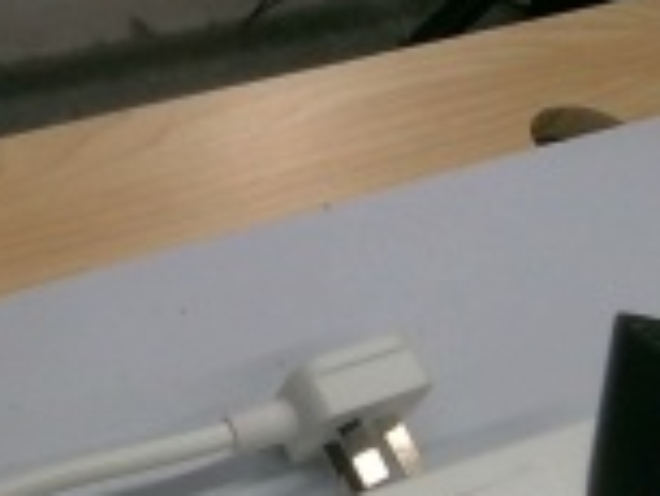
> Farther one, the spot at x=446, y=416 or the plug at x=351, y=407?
the spot at x=446, y=416
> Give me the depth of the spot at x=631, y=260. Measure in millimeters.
347 millimeters
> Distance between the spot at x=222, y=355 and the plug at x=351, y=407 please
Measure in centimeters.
5.7 centimeters
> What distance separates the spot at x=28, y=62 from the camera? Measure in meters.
1.419 meters
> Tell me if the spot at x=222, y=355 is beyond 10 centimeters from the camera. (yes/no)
yes
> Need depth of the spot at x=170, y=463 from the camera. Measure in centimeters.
23.2 centimeters
